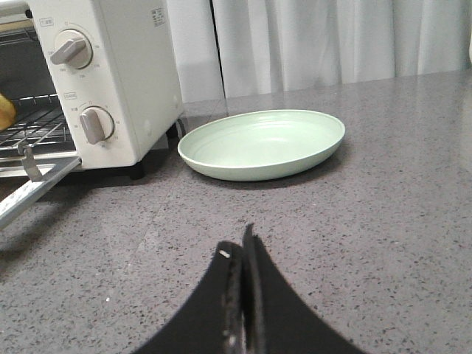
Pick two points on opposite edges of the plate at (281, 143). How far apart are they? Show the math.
Actual size ≈ 18.1 cm
Edges: (180, 154), (342, 136)
Size in pixels = √((342 - 180)² + (154 - 136)²) = 163 px
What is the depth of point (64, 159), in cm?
40.2
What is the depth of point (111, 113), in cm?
37.0
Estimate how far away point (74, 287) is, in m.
0.26
